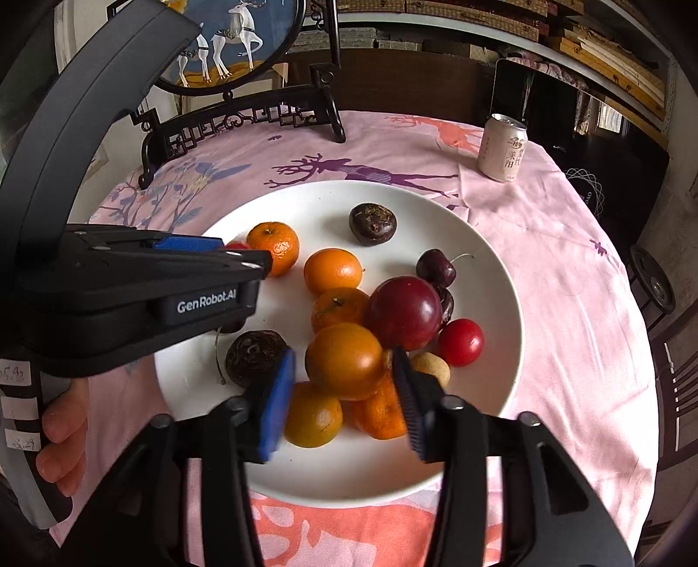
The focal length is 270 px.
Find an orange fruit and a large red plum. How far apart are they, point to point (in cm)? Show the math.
Orange fruit: pixel (344, 360), depth ≈ 11.0 cm
Large red plum: pixel (404, 311), depth ≈ 12.7 cm
Offset across the image ≈ 3.4 cm
Depth offset = 12.7 − 11.0 = 1.7 cm
Distance = √(offset across the image² + depth offset²) = √(3.4² + 1.7²) = 3.8 cm
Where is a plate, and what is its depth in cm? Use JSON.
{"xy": [493, 271], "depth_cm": 17.9}
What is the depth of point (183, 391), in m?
0.134
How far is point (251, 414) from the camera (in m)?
0.073
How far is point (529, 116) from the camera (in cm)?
66.9
